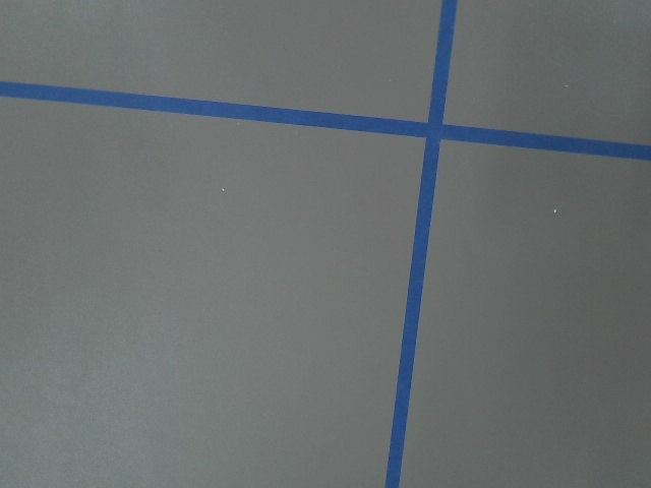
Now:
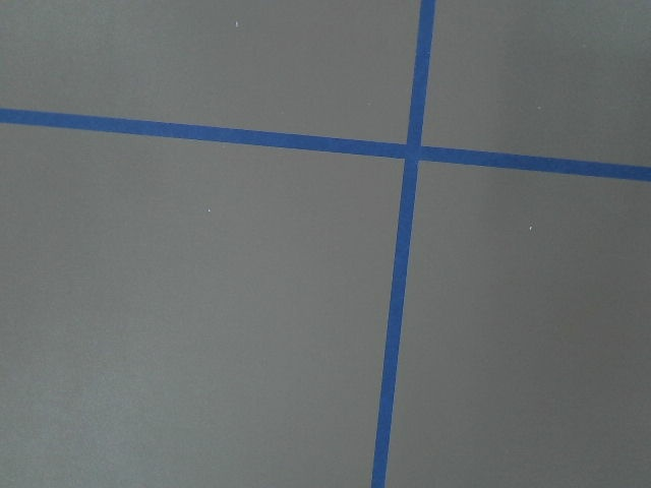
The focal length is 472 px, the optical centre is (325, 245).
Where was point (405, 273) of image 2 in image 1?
[424, 257]
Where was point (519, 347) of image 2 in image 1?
[541, 334]
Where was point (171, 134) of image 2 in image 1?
[184, 110]
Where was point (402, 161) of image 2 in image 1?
[423, 140]
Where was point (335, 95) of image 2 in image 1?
[354, 70]
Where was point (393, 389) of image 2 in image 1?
[410, 377]
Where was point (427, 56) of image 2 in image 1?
[451, 31]
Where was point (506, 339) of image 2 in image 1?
[528, 326]
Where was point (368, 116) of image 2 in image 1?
[389, 93]
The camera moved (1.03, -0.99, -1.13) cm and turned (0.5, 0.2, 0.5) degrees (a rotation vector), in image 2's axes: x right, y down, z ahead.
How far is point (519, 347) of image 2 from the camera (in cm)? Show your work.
Same point in image 1: (541, 334)
Lens distortion: small
Corrected for the turn = (541, 334) rotated by (-0.5, -0.2, -0.5) degrees = (540, 336)
Shift in x = 540 − 519 = 21 px
Pixels from centre = 540 − 325 = 215 px
Depth = (focal length × move right − pixels from centre × move ahead) ÷ shift = (472 × 1.03 − 215 × (-1.13)) ÷ 21 = (486.16 − (-242.95)) ÷ 21 = 729.11 ÷ 21 = 34.7 cm
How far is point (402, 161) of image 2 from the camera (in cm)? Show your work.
Same point in image 1: (423, 140)
Lens distortion: small
Corrected for the turn = (423, 140) rotated by (-0.5, -0.2, -0.5) degrees = (420, 144)
Shift in x = 420 − 402 = 18 px
Pixels from centre = 420 − 325 = 95 px
Depth = (focal length × move right − pixels from centre × move ahead) ÷ shift = (472 × 1.03 − 95 × (-1.13)) ÷ 18 = (486.16 − (-107.35)) ÷ 18 = 593.51 ÷ 18 = 33.0 cm
